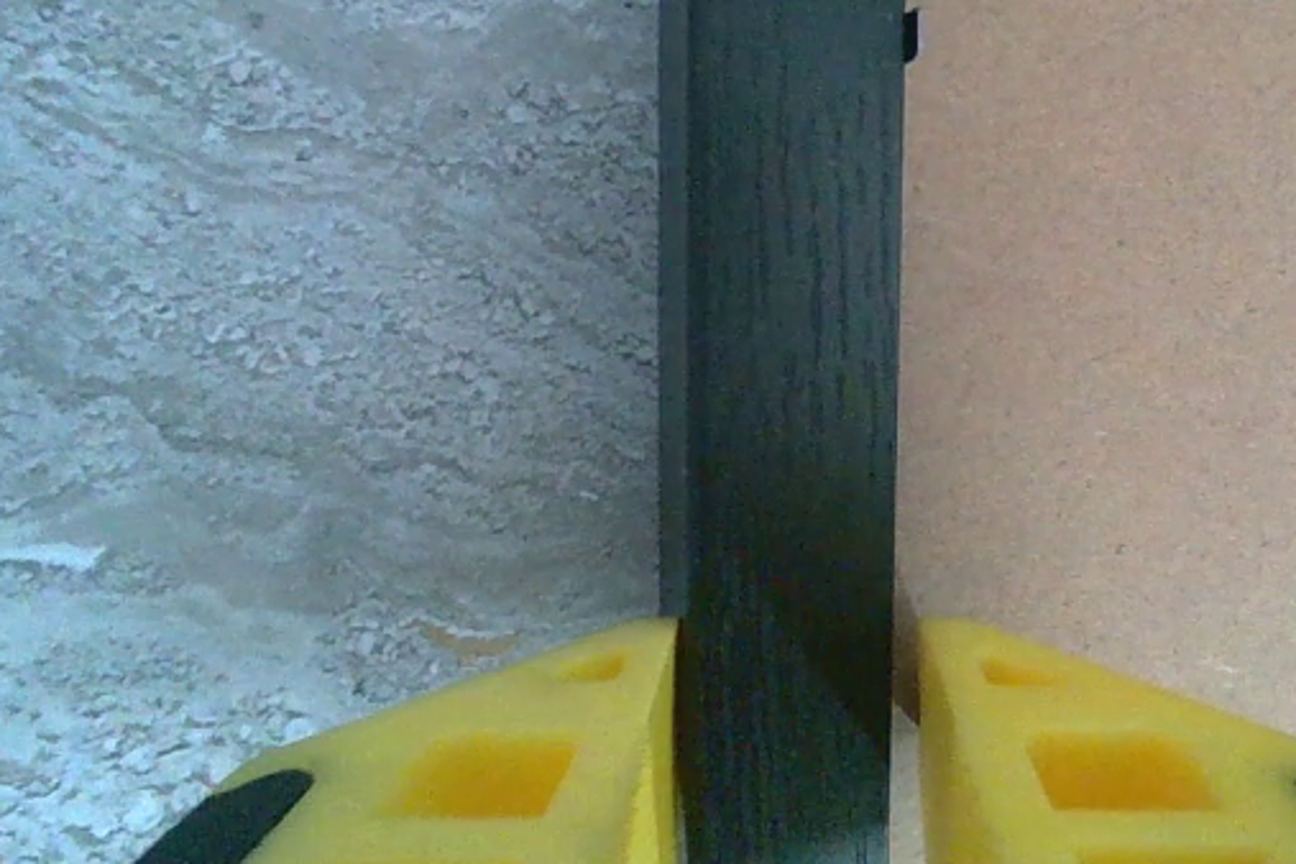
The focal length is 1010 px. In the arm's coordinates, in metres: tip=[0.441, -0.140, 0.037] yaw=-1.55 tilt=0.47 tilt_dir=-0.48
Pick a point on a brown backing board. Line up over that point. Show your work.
Brown backing board: at (1235, 328)
Spot straight below the gripper: (801, 677)
Offset right in the image ≈ 0.058 m
Offset up in the image ≈ 0.030 m
Image right, in the arm's axes = (cos(yaw), sin(yaw)) = (cos(-1.55), sin(-1.55)) = (0.021, -1.000)
Image up, in the arm's axes = (-sin(yaw), cos(yaw)) = (1.000, 0.021)
Move = offset right × image right + offset up × image up = 0.058 × (0.021, -1.000) + 0.030 × (1.000, 0.021) = (0.031, -0.057) m
Goal = tip + move = (0.441, -0.140) + (0.031, -0.057) = (0.472, -0.197) m
Length of the move = √(0.031² + (-0.057)²) = 0.065 m
Lined up to begin with (within 0.02 m)? 0.065 ≥ 0.02, so no
